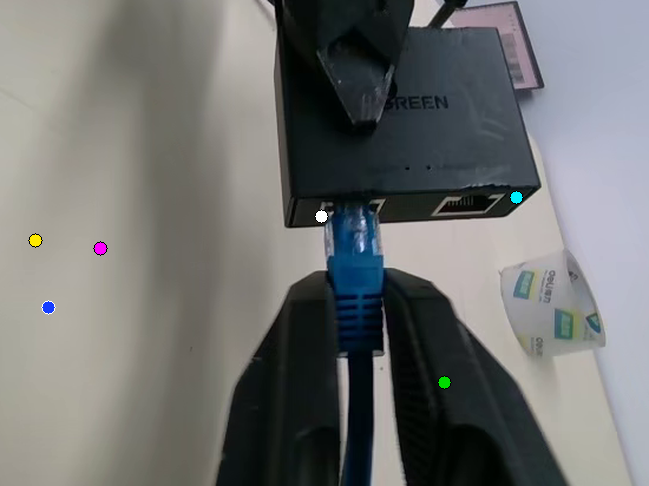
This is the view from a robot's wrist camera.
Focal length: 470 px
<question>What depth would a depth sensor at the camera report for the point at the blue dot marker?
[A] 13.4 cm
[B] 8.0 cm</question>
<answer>A</answer>
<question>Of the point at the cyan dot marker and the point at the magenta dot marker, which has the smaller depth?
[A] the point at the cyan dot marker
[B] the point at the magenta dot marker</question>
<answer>A</answer>
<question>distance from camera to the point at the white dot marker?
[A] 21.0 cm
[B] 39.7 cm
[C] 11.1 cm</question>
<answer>C</answer>
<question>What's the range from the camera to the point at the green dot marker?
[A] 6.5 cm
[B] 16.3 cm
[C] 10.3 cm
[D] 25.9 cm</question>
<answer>A</answer>
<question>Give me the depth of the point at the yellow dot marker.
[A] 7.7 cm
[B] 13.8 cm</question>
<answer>B</answer>
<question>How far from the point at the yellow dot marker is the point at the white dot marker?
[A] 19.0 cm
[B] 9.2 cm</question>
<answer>B</answer>
